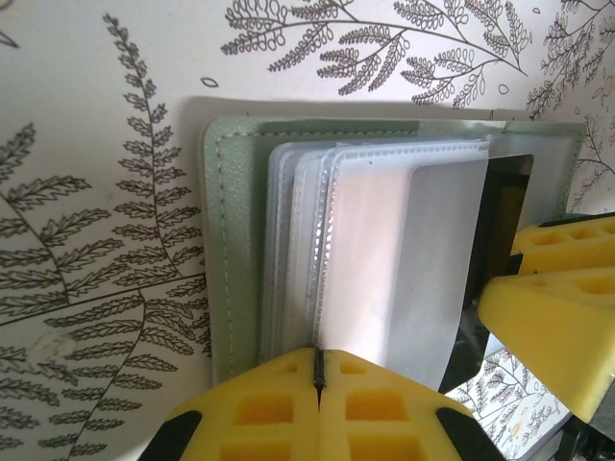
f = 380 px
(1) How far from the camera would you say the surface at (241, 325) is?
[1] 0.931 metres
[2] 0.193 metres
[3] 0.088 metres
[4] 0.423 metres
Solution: 3
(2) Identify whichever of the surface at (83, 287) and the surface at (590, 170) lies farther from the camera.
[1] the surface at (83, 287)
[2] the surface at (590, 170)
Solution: 2
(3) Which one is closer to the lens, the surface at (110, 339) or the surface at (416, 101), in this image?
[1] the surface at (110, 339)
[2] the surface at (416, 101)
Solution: 1
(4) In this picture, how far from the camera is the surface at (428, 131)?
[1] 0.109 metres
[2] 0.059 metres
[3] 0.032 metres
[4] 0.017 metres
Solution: 1
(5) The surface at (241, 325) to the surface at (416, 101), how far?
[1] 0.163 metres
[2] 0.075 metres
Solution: 2
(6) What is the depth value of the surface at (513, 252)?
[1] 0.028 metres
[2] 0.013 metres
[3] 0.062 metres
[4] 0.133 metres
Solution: 4
